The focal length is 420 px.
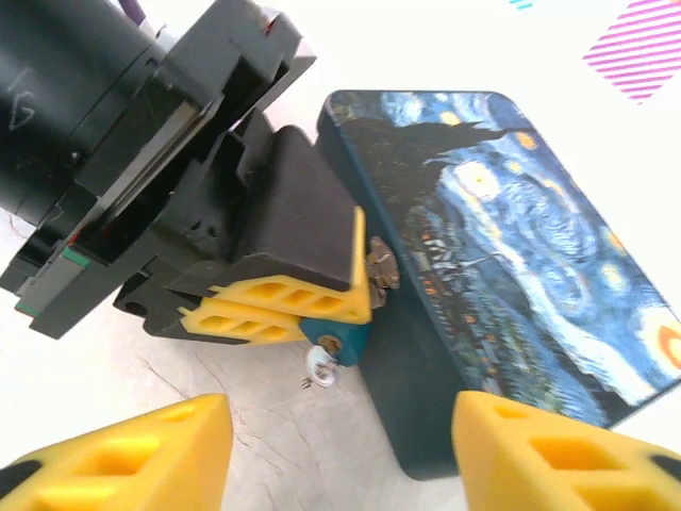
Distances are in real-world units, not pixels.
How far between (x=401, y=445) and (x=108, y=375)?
132 millimetres

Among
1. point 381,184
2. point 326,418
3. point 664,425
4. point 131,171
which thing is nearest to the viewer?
point 131,171

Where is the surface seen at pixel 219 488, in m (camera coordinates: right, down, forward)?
(-0.025, 0.049, 0.088)

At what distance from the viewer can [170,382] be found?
0.602 ft

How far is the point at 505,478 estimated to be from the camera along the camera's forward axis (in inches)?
2.66

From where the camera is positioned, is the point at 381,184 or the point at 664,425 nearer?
the point at 381,184

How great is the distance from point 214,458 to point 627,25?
584 mm

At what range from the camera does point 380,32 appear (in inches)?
14.77

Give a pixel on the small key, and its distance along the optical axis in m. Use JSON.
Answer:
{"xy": [319, 367], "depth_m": 0.150}

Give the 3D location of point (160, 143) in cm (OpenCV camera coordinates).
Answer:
(-3.2, -2.1, 7.6)

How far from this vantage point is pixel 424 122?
0.204 meters

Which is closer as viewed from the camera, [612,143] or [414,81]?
[414,81]

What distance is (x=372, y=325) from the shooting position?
185mm

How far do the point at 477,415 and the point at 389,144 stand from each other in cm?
13.6

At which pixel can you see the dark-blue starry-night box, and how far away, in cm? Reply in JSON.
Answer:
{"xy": [512, 256], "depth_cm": 17.6}

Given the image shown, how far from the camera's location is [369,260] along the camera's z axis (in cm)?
16.1

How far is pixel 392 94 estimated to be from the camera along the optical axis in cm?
20.8

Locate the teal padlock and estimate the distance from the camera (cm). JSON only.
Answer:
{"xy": [346, 336], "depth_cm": 14.6}

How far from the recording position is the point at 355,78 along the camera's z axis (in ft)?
1.086

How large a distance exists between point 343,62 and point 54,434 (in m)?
0.309
